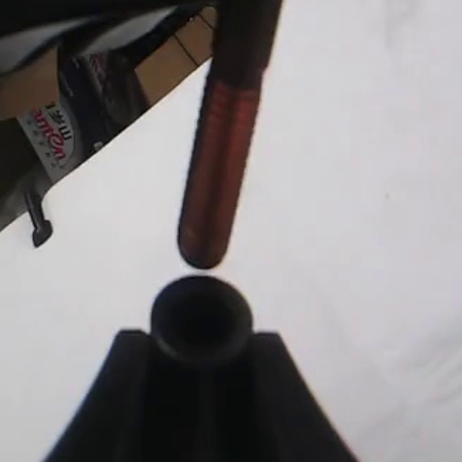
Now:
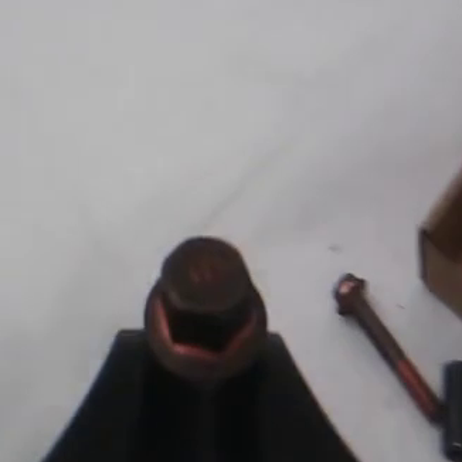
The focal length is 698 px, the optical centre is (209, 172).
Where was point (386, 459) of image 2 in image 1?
out of view
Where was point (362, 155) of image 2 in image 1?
out of view
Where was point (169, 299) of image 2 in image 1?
on the gripper
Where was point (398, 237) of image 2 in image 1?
out of view
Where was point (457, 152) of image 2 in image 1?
out of view
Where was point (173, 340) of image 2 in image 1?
on the gripper
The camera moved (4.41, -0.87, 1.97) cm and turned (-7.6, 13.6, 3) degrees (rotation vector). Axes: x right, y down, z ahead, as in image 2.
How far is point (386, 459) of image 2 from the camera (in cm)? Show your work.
Same point in image 1: out of view, so can't triangulate
Depth ≈ 30.1 cm
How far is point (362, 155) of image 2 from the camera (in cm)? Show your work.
Same point in image 1: out of view, so can't triangulate
Depth ≈ 39.8 cm
